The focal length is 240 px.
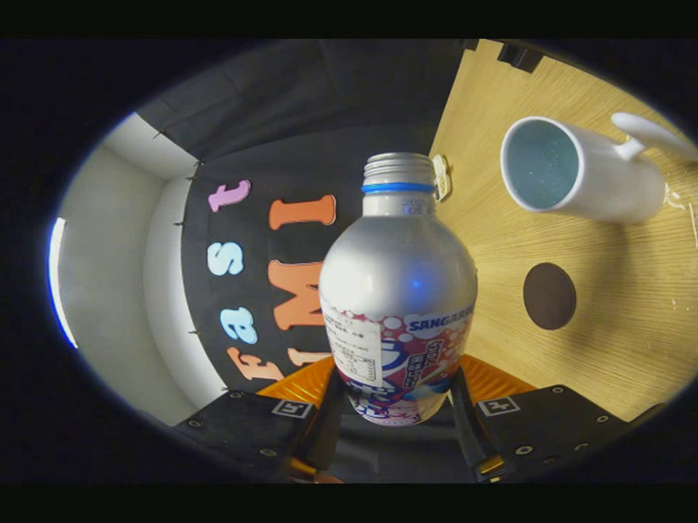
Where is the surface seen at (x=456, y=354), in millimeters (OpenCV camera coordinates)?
(45, 47, 88)

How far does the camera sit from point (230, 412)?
65 mm

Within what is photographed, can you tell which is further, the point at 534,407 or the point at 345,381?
the point at 345,381

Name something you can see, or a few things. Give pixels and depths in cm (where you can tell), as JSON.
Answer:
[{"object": "wooden desk", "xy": [630, 341]}, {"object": "silver aluminium bottle", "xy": [398, 282], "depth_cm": 7.2}]

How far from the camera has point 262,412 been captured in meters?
0.068

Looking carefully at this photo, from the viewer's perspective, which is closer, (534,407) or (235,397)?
(534,407)

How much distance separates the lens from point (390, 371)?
84mm

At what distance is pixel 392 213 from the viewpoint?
84 mm

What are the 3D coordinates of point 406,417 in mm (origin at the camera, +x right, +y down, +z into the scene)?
(28, 99, 102)

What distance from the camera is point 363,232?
84 millimetres

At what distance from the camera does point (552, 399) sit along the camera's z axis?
0.049 metres

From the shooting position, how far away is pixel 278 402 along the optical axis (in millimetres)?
77

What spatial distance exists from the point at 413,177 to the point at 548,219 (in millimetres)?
152

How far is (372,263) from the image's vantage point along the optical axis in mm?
76

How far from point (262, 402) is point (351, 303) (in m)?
0.061

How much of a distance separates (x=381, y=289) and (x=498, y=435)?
0.228ft

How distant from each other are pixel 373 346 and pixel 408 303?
2.5 centimetres

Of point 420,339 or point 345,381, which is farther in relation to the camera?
point 345,381
